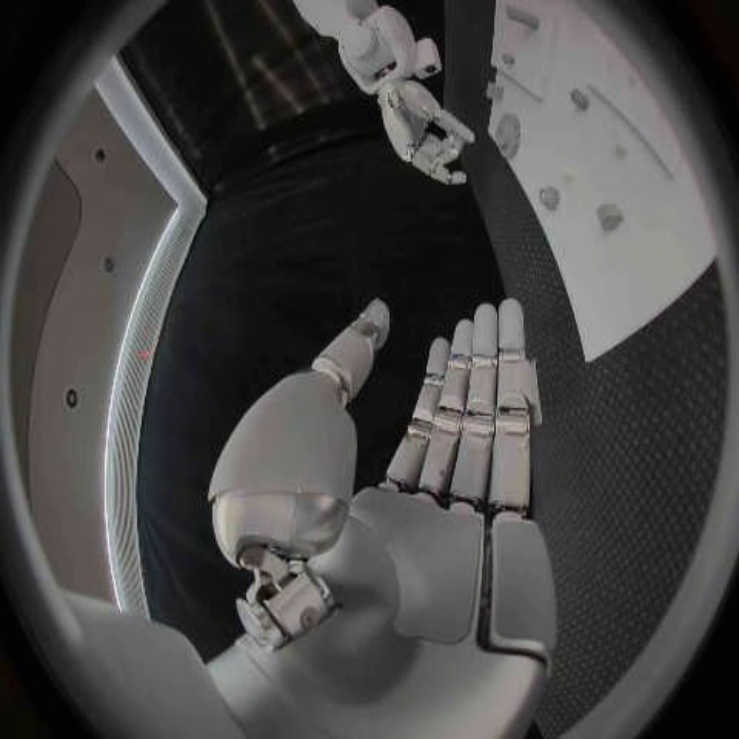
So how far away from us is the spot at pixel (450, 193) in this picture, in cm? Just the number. 79.6
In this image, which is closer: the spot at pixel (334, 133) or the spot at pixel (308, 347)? spot at pixel (308, 347)
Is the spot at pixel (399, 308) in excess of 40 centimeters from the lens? yes
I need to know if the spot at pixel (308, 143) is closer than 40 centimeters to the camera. no
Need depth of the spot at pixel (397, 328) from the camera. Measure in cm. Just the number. 65.1
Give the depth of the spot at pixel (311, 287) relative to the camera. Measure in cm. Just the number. 74.1
